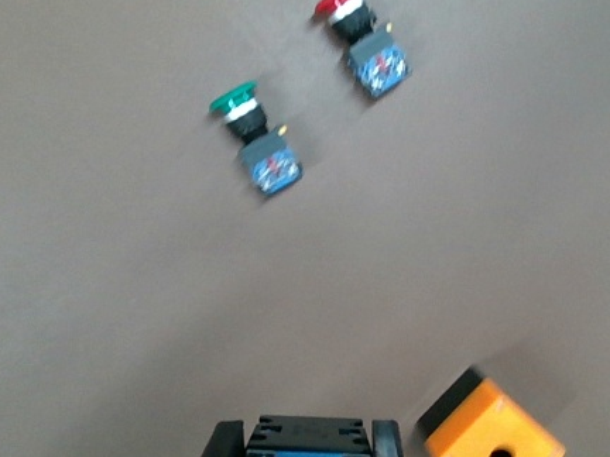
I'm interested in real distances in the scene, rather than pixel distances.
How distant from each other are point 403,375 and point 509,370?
94 mm

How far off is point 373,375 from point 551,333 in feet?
0.524

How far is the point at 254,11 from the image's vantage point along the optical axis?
40.6 cm

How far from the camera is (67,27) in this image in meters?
0.402

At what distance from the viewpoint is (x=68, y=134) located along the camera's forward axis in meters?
0.413

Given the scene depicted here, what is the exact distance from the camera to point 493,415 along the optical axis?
0.399m

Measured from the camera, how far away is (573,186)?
1.437ft

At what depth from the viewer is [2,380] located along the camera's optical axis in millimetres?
438

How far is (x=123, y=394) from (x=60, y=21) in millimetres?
285

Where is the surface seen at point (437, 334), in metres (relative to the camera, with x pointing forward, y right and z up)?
(0.452, 0.111, -0.090)

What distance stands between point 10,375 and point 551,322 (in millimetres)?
446

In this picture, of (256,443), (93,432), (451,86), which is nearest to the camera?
(256,443)

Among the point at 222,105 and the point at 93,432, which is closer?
the point at 222,105

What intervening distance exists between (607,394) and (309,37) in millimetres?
402

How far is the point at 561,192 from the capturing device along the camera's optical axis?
1.437 ft

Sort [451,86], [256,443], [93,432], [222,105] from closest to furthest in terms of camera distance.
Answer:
[256,443] < [222,105] < [451,86] < [93,432]

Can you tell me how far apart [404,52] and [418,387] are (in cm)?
27.4

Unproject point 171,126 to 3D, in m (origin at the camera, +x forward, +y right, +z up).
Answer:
(0.416, -0.098, 0.075)

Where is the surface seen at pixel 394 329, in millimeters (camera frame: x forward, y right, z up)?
(449, 75, -84)

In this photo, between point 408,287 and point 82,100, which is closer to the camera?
point 82,100

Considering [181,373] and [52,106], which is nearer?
[52,106]

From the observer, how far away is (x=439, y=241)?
0.440 meters

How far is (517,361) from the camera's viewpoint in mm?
460
